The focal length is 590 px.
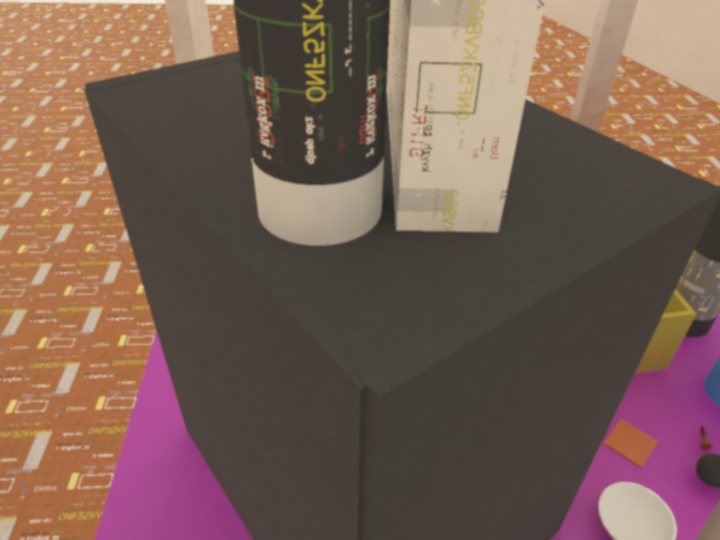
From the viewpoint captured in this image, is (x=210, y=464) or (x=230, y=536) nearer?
(x=230, y=536)

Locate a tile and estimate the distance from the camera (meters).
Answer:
(630, 443), 0.791 meters

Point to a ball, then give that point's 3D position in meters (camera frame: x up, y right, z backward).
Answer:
[715,470], at (-0.251, 0.445, -0.722)

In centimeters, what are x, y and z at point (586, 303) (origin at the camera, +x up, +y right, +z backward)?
(-2.0, 13.6, -34.7)

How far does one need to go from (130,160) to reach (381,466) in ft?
1.011

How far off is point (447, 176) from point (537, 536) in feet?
1.590

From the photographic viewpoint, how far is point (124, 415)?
169.9 centimetres

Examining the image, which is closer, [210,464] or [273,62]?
[273,62]

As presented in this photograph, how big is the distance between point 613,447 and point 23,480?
57.55 inches

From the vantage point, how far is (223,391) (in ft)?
1.650

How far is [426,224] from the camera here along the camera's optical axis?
1.130ft

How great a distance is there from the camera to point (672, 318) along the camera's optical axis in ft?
2.681

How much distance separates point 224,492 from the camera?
73.5 centimetres

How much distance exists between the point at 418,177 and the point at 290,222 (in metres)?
0.075

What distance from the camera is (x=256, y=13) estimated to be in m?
0.262

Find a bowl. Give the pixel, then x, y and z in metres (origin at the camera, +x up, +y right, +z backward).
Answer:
[635, 513], at (-0.300, 0.340, -0.713)

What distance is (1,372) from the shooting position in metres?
1.815

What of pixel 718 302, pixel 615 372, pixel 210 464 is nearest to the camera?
pixel 615 372

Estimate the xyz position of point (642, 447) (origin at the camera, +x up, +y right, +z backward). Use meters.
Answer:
(-0.241, 0.384, -0.786)

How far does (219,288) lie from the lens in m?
0.387
